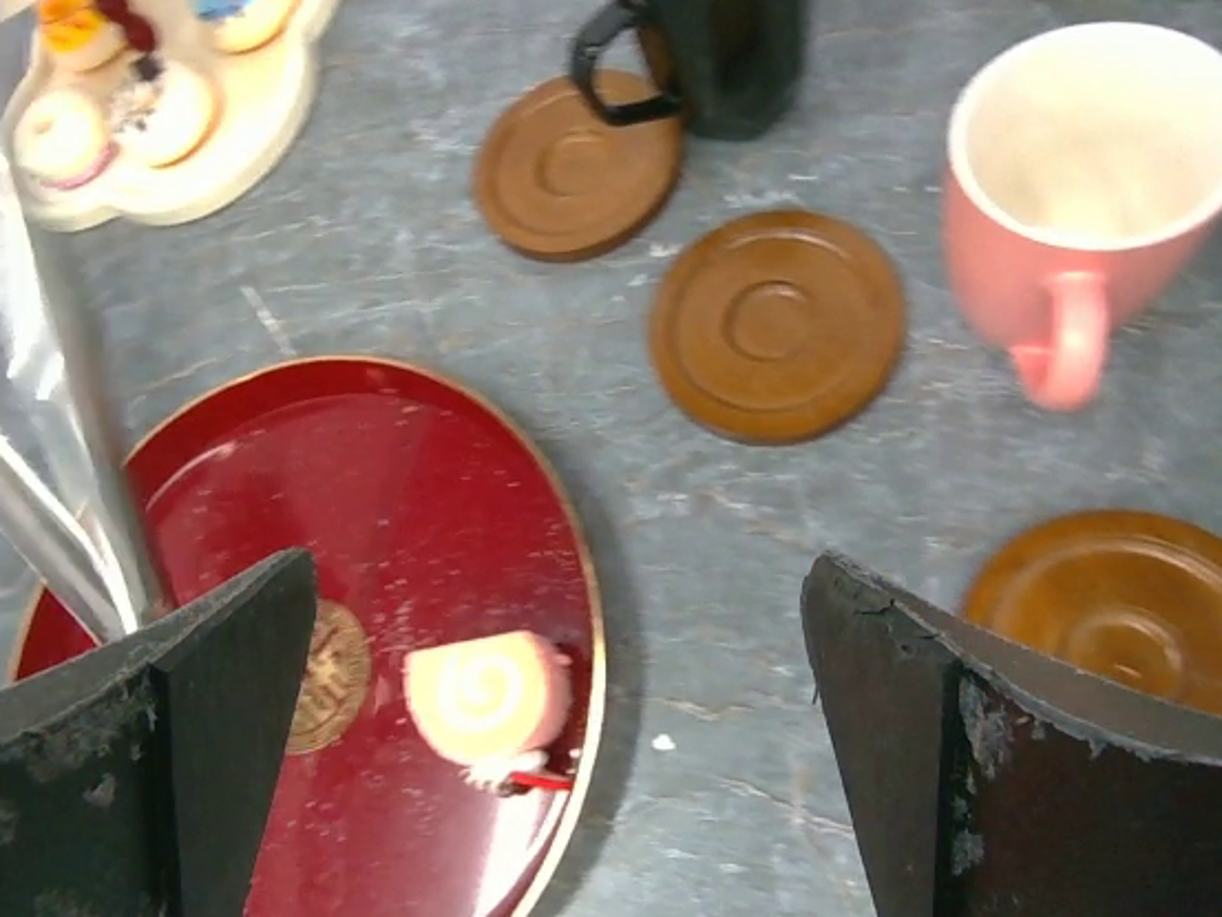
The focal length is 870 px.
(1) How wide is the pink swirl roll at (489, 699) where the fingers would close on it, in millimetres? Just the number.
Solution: 61
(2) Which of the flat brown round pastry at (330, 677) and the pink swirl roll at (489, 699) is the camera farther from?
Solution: flat brown round pastry
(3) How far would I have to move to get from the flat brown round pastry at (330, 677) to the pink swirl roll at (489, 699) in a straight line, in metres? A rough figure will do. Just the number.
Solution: 0.10
